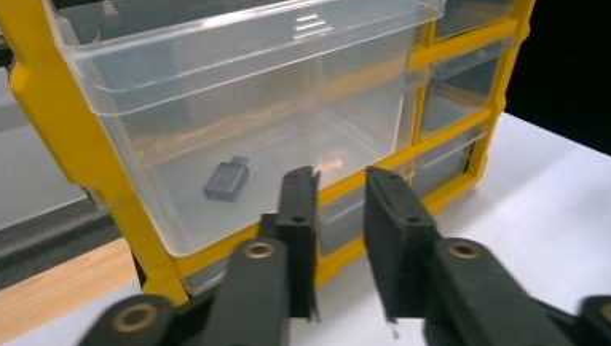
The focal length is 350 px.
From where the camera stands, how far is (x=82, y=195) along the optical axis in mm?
1308

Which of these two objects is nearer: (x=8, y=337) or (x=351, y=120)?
(x=351, y=120)

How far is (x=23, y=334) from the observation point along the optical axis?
350mm

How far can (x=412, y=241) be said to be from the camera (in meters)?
0.077

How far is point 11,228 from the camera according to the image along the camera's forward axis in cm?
122.6

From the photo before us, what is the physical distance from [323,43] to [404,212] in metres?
0.053

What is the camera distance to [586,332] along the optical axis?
2.24 inches

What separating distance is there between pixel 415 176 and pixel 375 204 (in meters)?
0.305

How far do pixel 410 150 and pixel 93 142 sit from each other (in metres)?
0.266

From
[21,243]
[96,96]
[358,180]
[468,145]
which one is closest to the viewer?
[96,96]

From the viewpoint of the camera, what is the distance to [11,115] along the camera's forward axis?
1.059m

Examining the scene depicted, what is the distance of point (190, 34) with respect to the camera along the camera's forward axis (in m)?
0.082

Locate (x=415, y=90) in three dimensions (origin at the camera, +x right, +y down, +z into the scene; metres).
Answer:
(0.094, -0.071, 0.296)

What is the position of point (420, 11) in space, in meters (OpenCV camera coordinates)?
(0.038, -0.054, 0.116)

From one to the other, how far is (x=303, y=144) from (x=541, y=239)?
1.238 feet

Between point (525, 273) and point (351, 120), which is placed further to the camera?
point (525, 273)

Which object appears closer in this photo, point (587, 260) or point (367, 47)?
point (367, 47)

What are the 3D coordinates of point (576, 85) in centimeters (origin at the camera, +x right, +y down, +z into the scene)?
(76.4, -24.7, 97.3)

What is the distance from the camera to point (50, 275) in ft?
1.348

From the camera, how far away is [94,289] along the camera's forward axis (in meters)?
0.387

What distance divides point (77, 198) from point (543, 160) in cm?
145.9

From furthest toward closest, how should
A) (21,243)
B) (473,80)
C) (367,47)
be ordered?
(21,243), (473,80), (367,47)

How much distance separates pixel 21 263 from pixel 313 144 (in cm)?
149.4
